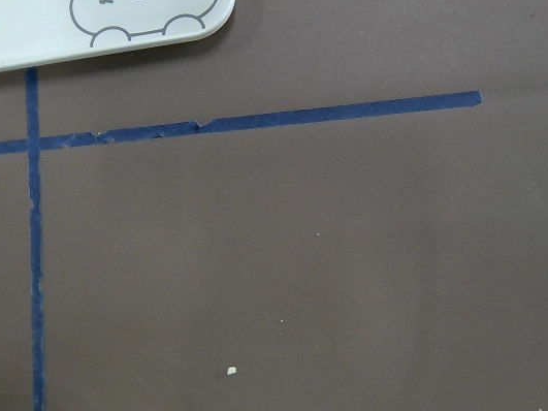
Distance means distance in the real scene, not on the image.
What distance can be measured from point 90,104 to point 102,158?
0.139ft

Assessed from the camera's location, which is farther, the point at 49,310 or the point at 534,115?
the point at 49,310

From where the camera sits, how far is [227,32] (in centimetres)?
34.7

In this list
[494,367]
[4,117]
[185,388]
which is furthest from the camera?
[4,117]

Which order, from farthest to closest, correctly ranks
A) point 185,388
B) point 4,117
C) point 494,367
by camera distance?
point 4,117 → point 185,388 → point 494,367

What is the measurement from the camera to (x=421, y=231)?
0.318 meters

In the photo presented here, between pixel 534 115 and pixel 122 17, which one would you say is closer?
pixel 534 115

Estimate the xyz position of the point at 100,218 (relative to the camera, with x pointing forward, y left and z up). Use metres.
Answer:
(0.356, 0.127, -0.009)

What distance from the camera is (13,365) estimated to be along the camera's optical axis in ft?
1.182

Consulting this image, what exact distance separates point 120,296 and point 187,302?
5.0 cm

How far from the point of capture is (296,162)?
0.334m

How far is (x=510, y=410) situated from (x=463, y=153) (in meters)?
0.169

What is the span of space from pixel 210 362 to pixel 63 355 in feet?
0.361

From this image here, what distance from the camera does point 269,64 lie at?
341mm

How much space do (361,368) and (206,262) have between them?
12.8 centimetres

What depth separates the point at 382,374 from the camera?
318mm

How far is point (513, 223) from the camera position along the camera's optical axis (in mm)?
309

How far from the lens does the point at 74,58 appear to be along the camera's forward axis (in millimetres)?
358

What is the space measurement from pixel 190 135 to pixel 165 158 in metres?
0.025

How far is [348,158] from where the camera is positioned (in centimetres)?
32.9

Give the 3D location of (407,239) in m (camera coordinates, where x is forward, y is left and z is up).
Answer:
(0.320, -0.090, -0.023)

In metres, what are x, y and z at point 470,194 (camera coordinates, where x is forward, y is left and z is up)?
(0.314, -0.131, 0.007)

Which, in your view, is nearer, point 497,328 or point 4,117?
point 497,328
